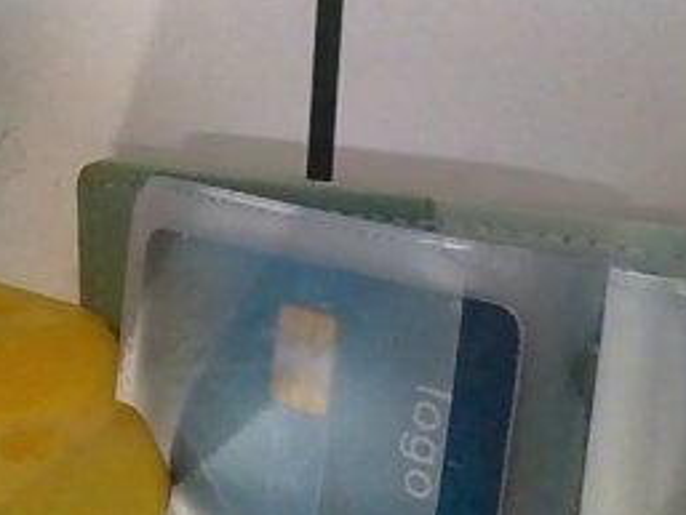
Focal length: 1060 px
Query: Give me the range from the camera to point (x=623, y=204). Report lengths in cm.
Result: 9.9 centimetres
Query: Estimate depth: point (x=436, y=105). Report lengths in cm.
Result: 11.2 centimetres
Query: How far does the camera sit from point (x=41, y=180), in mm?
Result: 159 millimetres
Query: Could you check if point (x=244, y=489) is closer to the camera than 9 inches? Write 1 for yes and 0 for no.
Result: 1
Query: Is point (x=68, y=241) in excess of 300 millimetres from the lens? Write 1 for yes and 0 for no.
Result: 0
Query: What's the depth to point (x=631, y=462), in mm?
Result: 89 millimetres
